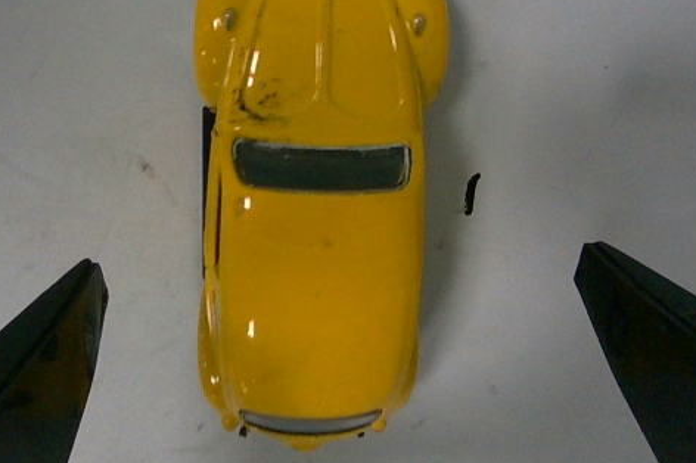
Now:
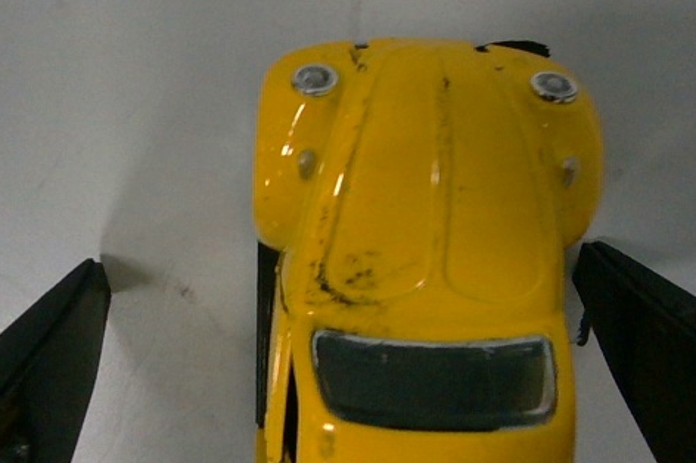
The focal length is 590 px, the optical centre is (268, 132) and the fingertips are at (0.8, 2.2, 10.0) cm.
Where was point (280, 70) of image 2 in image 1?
out of view
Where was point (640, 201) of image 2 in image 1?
[501, 87]
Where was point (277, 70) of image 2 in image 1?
out of view
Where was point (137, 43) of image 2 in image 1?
out of view
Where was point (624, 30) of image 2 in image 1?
out of view
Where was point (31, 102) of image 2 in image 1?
[29, 7]
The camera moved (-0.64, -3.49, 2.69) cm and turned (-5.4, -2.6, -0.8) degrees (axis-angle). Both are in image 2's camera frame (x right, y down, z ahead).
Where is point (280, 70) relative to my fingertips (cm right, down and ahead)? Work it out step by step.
Match in image 1: out of view, so can't triangulate
Estimated depth ≈ 8.3 cm
Right of the camera = (x - centre x) × depth / focal length = (280 - 268) × 8.3 / 590 = 0.2 cm
Down from the camera = (y - centre y) × depth / focal length = (70 - 132) × 8.3 / 590 = -0.9 cm
From the fingertips = (right, down, depth) - fingertips = (0.2, -0.9, 8.3) - (0.8, 2.2, 10.0) = (-0.6, -3.1, -1.7) cm
Between the fingers? no
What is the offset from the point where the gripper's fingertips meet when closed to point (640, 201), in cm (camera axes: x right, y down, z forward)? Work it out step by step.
Match in image 1: (501, 87)
Lens distortion: small
With the camera's turn undone = (501, 87) rotated by (5.4, 2.6, 0.8) degrees = (537, 33)
Disparity in y = 33 - 201 = -168 px
Pixels from centre = 33 - 132 = -99 px
Depth = (focal length × move down - pixels from centre × move ahead) / disparity = (590 × (-3.49) - (-99) × 2.69) / (-168) = (-2059.1 - (-266.31)) / (-168) = -1792.79 / (-168) = 10.7 cm
Right of the camera = (x - centre x) × depth / focal length = (640 - 268) × 10.7 / 590 = 6.7 cm
Down from the camera = (y - centre y) × depth / focal length = (201 - 132) × 10.7 / 590 = 1.3 cm
From the fingertips = (right, down, depth) - fingertips = (6.7, 1.3, 10.7) - (0.8, 2.2, 10.0) = (5.9, -0.9, 0.7) cm
Between the fingers? no
